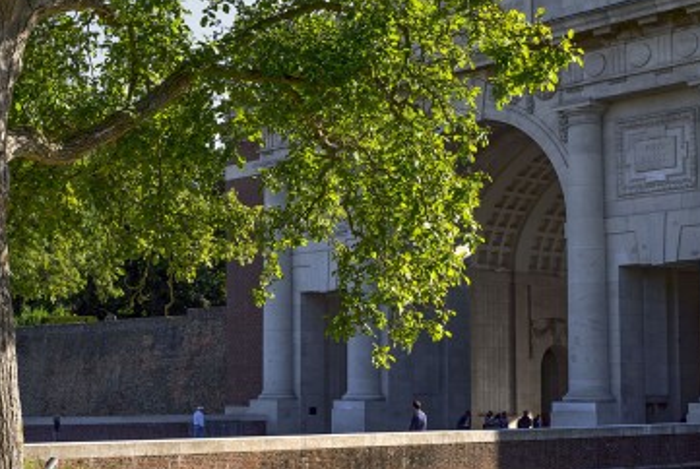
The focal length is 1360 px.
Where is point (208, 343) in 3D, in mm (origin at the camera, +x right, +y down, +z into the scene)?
(-5063, 3921, 48534)

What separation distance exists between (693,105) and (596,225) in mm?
3692

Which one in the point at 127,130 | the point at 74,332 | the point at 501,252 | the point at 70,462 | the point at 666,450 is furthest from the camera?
the point at 74,332

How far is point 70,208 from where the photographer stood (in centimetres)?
1573

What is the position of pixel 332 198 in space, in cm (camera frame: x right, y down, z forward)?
(-19, -39, 1476)

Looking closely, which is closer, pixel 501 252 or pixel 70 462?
pixel 70 462

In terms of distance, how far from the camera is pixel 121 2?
14.1 m

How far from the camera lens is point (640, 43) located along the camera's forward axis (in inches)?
1331

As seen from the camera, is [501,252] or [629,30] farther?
[501,252]

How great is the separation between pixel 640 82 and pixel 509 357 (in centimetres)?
1250

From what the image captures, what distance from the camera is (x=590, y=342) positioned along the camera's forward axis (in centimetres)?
3439

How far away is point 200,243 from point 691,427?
17.9 meters

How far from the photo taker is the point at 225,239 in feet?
56.3

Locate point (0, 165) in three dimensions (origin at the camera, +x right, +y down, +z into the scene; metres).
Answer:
(-2.95, -0.59, 11.38)

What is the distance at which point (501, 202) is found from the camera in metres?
41.9

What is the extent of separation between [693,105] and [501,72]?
66.9 ft

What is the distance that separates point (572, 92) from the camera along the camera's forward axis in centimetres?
3510

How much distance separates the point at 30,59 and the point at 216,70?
2.90 meters

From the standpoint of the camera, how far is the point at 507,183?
41.2 m

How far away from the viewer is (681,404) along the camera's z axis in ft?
117

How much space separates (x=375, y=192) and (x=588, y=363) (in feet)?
70.1

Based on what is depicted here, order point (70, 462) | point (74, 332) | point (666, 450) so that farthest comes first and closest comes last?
point (74, 332)
point (666, 450)
point (70, 462)
